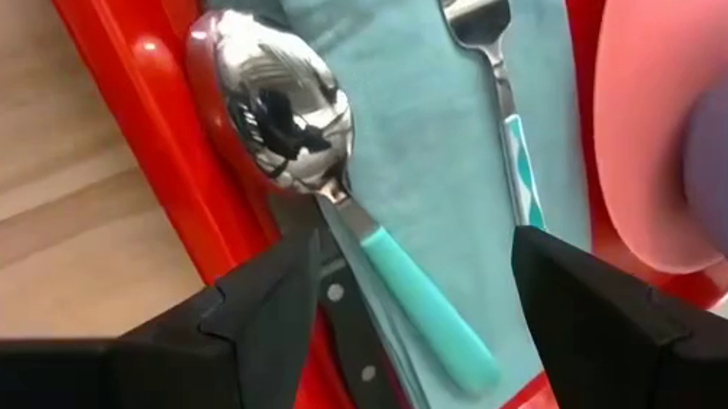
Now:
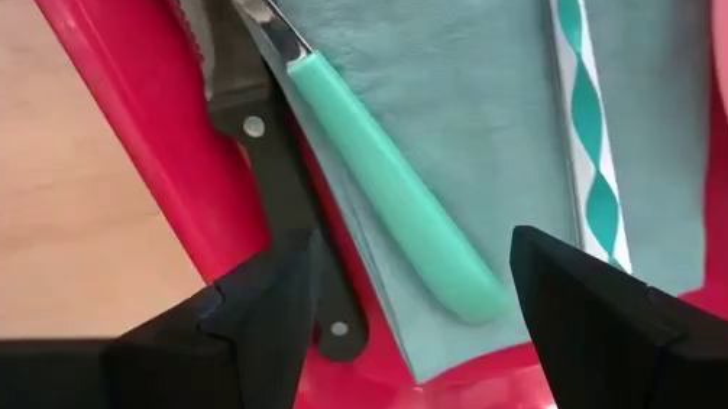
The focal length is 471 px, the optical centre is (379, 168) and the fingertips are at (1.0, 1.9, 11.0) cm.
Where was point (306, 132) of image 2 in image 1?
[360, 282]
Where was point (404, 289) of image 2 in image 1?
[430, 377]
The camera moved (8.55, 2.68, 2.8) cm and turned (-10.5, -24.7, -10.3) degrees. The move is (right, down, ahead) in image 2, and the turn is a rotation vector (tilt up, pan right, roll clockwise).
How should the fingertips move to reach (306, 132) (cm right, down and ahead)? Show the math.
Match in image 1: (360, 282)
Lens distortion: small
Corrected for the turn = (360, 282) rotated by (10.5, 24.7, 10.3) degrees = (556, 211)
Shift in x = 556 - 306 = 250 px
Pixels from centre = 556 - 379 = 177 px
Depth = (focal length × move right - pixels from centre × move ahead) / shift = (471 × 8.55 - 177 × 2.8) / 250 = (4027.05 - 495.6) / 250 = 3531.45 / 250 = 14.1 cm
Right of the camera = (x - centre x) × depth / focal length = (306 - 379) × 14.1 / 471 = -2.2 cm
Down from the camera = (y - centre y) × depth / focal length = (132 - 168) × 14.1 / 471 = -1.1 cm
From the fingertips = (right, down, depth) - fingertips = (-2.2, -1.1, 14.1) - (1.0, 1.9, 11.0) = (-3.2, -3.0, 3.1) cm
Would the fingertips close on that exact spot? no
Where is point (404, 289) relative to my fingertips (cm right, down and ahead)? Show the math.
Match in image 1: (430, 377)
Lens distortion: small
Corrected for the turn = (430, 377) rotated by (10.5, 24.7, 10.3) degrees = (612, 325)
Shift in x = 612 - 404 = 208 px
Pixels from centre = 612 - 379 = 233 px
Depth = (focal length × move right - pixels from centre × move ahead) / shift = (471 × 8.55 - 233 × 2.8) / 208 = (4027.05 - 652.4) / 208 = 3374.65 / 208 = 16.2 cm
Right of the camera = (x - centre x) × depth / focal length = (404 - 379) × 16.2 / 471 = 0.9 cm
Down from the camera = (y - centre y) × depth / focal length = (289 - 168) × 16.2 / 471 = 4.2 cm
From the fingertips = (right, down, depth) - fingertips = (0.9, 4.2, 16.2) - (1.0, 1.9, 11.0) = (-0.1, 2.3, 5.2) cm
Would the fingertips close on that exact spot? no
